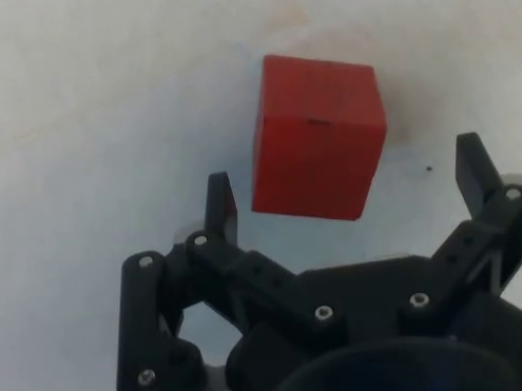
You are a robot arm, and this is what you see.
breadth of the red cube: 49 millimeters
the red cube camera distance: 243 millimeters
